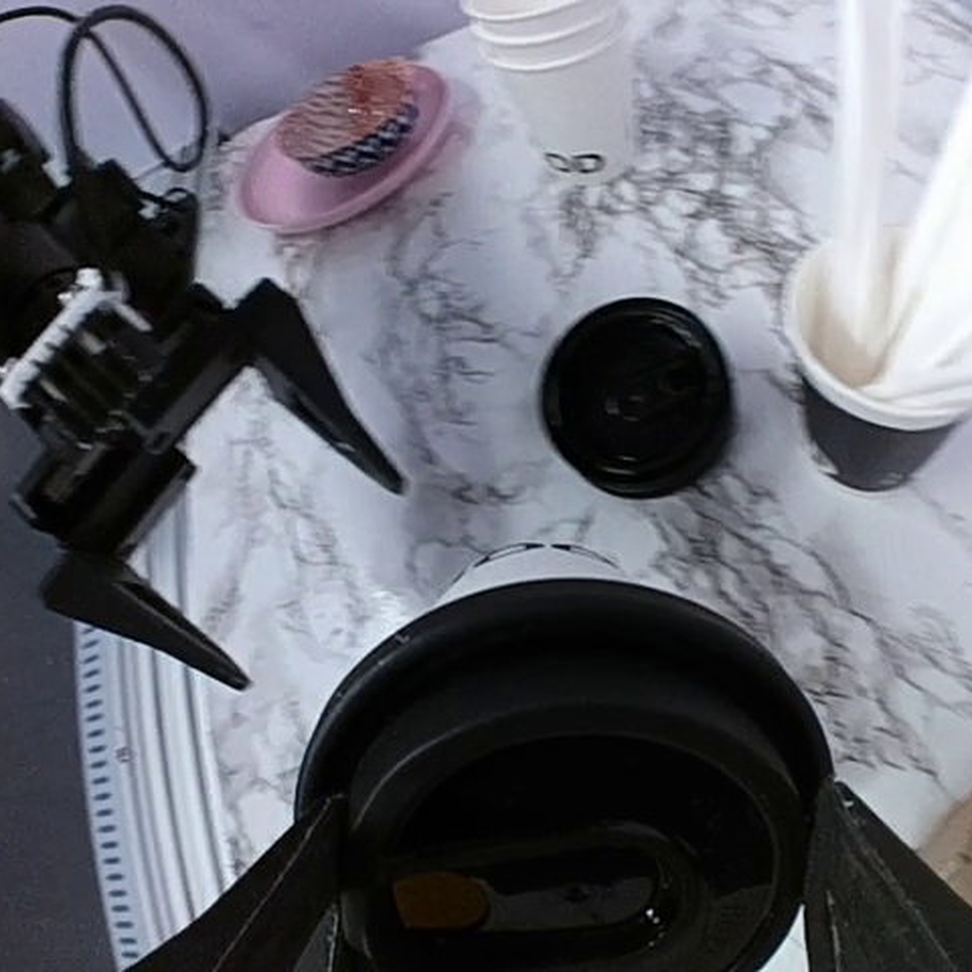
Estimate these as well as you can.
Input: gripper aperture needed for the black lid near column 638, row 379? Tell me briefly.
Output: The estimated width of the black lid near column 638, row 379 is 9 cm.
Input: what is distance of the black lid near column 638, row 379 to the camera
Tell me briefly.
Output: Looking through the camera, the black lid near column 638, row 379 is about 33 cm away.
